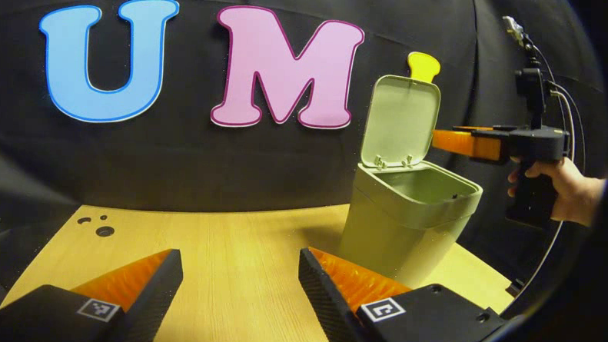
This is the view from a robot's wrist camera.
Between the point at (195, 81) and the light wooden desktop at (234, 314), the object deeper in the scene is the point at (195, 81).
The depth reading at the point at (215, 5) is 0.369 metres.
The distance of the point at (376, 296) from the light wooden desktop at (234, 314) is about 0.405 metres.
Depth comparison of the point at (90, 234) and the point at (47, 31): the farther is the point at (90, 234).
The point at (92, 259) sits 0.384 metres from the camera.
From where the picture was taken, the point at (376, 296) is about 0.097 metres away.
